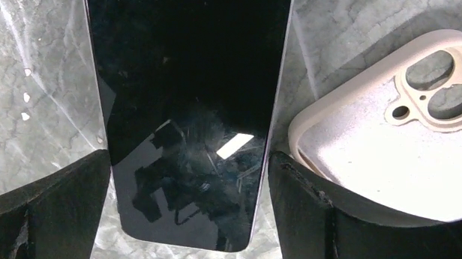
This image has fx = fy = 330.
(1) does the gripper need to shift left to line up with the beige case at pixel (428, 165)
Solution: no
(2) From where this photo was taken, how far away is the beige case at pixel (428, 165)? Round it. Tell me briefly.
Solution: The depth is 15 cm.
